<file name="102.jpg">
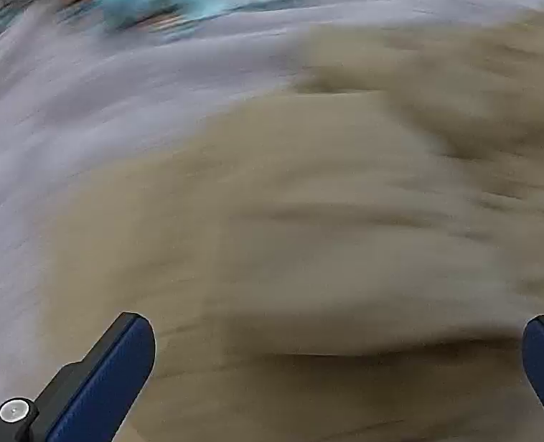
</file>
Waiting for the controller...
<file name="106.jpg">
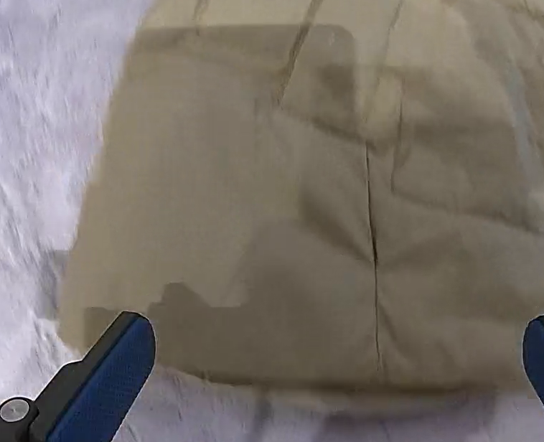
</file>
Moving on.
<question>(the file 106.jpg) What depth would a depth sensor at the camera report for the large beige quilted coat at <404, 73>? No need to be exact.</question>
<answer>The z-distance from the camera to the large beige quilted coat at <404, 73> is 195 mm.</answer>
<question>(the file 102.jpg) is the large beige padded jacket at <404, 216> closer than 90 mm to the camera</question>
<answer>no</answer>
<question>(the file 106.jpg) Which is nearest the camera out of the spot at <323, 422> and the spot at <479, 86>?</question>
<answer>Between the spot at <479, 86> and the spot at <323, 422>, the nearer to the camera turns out to be the spot at <323, 422>.</answer>
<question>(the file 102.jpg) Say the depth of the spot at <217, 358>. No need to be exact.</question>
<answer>From the look of it, the spot at <217, 358> is 199 mm from the camera.</answer>
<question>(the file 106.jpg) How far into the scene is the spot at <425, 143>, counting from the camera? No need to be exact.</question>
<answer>The depth of the spot at <425, 143> is 189 mm.</answer>
